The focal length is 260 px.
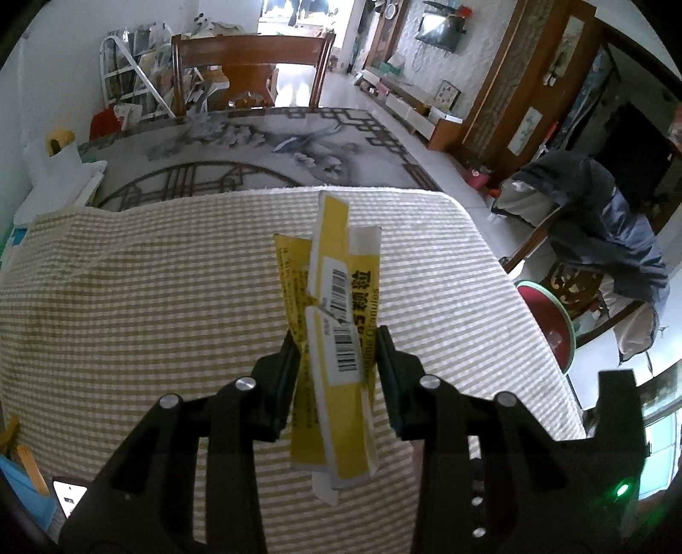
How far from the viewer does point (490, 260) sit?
365mm

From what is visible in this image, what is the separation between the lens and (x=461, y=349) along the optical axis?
264 millimetres

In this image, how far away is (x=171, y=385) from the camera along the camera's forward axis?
0.18 metres

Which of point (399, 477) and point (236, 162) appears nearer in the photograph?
point (399, 477)

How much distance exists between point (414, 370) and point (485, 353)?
241mm

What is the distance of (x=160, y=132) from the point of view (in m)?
0.41

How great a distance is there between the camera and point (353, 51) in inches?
138.49

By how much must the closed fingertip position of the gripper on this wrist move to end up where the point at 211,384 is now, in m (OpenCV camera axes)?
(-0.111, 0.067, 0.061)

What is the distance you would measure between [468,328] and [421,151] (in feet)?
7.83

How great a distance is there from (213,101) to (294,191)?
1686 millimetres

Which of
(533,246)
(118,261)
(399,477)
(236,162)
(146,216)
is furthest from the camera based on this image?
(533,246)

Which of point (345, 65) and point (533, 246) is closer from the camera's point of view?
point (533, 246)

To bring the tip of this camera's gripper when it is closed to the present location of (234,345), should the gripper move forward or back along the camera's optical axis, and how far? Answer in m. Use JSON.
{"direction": "forward", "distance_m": 0.088}

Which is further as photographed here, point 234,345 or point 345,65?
point 345,65

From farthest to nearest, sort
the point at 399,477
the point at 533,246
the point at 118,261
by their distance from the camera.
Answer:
the point at 533,246
the point at 118,261
the point at 399,477

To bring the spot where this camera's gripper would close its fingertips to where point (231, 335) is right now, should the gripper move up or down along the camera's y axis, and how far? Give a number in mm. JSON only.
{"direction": "down", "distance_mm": 28}

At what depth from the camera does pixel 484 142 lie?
1996mm

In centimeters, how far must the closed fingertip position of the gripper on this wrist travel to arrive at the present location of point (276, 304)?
13.7

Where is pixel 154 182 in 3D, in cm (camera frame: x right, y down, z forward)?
(-29.1, -13.2, 31.9)

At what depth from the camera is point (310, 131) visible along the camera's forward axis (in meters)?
0.48

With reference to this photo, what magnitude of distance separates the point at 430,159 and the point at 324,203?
2448mm

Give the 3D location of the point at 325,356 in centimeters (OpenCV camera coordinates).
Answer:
(-0.5, 3.0, 8.5)

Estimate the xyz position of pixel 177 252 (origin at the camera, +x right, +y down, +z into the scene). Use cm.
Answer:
(-18.5, -1.7, 25.9)

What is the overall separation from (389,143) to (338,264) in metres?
0.51

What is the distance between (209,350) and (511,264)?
0.80 m

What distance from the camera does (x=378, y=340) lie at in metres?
0.11

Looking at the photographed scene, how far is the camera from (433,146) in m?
2.31
